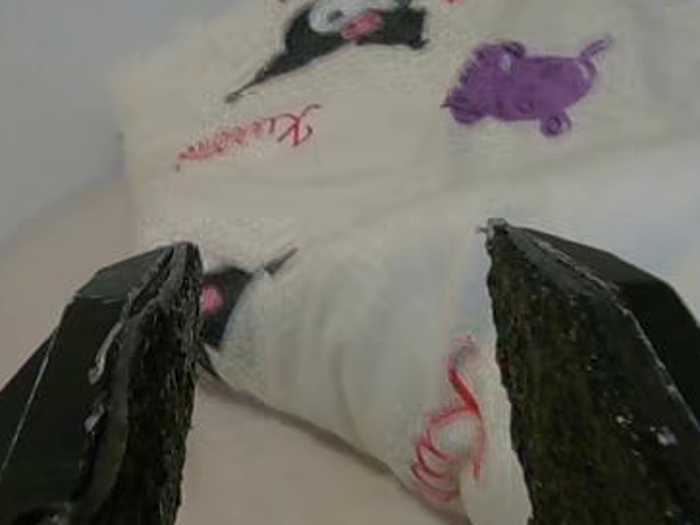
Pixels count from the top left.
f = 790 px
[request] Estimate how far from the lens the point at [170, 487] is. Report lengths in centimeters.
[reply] Around 8.7 cm.
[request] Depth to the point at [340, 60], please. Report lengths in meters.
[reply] Roughly 0.682 m.
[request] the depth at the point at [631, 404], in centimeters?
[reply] It's 7.3 cm away.
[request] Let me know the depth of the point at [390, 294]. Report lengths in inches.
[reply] Approximately 14.7 in.
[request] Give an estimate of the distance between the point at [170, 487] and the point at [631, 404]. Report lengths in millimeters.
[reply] The distance is about 48 mm.
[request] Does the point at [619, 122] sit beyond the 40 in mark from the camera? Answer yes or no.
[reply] no
